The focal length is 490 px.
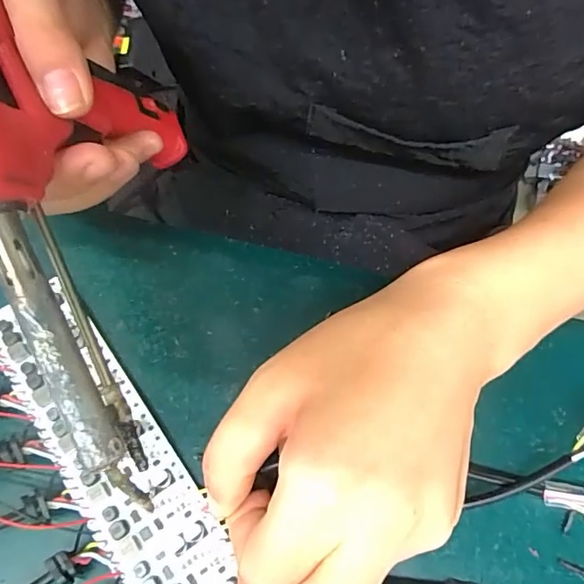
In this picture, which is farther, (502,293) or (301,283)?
(301,283)

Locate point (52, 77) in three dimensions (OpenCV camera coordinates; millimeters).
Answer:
(-84, -74, 179)

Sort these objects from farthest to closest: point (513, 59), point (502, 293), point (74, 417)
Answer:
1. point (513, 59)
2. point (502, 293)
3. point (74, 417)

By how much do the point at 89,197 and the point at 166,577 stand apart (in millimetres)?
150

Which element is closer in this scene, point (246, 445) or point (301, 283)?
point (246, 445)

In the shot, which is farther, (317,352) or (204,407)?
(204,407)

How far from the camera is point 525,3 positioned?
173mm

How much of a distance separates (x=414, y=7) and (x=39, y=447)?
214 mm

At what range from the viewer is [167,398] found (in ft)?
0.676

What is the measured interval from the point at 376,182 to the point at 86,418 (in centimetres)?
22.6

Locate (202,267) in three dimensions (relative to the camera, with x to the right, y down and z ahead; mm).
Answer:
(-42, -10, 235)

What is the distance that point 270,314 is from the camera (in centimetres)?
22.5

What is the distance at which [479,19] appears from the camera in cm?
17.8

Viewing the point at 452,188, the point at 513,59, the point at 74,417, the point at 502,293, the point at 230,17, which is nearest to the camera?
the point at 74,417

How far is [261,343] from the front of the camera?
21.8cm

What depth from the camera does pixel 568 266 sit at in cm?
18.5

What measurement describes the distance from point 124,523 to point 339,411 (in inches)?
4.03

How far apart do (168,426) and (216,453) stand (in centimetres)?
4.6

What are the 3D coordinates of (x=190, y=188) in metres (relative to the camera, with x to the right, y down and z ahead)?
(-0.076, -0.076, 0.376)

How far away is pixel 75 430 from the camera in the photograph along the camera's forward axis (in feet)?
0.483

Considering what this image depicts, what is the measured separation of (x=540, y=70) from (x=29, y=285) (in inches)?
8.10

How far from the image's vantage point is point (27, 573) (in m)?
0.176

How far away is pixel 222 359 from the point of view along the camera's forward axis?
0.216m
